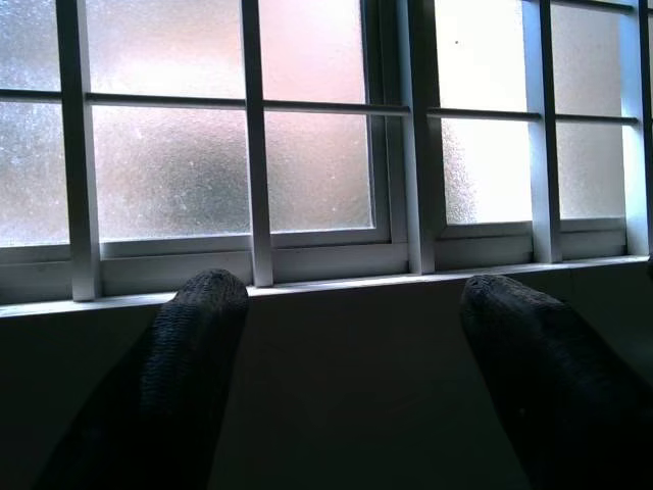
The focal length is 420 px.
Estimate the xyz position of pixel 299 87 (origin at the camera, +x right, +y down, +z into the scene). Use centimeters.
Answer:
(-3.1, -18.7, 47.0)

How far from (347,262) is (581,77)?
0.446 meters

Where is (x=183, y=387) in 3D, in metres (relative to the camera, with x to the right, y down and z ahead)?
(-0.022, 0.021, 0.063)

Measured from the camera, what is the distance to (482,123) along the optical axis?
533mm

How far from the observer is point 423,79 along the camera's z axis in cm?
48.0

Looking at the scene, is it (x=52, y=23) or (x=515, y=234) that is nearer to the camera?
(x=52, y=23)

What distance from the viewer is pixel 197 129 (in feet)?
1.469

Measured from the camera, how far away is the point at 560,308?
0.252 feet

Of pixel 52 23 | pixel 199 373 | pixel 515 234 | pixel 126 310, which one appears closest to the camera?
pixel 199 373

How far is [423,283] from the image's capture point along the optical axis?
0.412m

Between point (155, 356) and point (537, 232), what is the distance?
1.865ft

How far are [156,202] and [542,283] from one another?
43.5 cm

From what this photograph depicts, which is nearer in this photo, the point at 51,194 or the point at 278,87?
the point at 51,194

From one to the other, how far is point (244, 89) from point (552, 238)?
0.425 m

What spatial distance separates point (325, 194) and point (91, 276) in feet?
0.851

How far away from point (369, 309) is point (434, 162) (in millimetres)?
222

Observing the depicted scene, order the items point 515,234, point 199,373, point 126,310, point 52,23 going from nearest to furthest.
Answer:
point 199,373
point 126,310
point 52,23
point 515,234

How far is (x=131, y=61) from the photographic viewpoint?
424 mm

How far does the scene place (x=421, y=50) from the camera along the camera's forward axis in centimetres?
47.9

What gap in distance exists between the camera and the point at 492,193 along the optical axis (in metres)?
0.542

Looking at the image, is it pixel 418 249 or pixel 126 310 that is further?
pixel 418 249

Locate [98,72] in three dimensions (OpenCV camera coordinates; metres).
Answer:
(-0.234, -0.182, 0.416)

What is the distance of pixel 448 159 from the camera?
52.2 cm
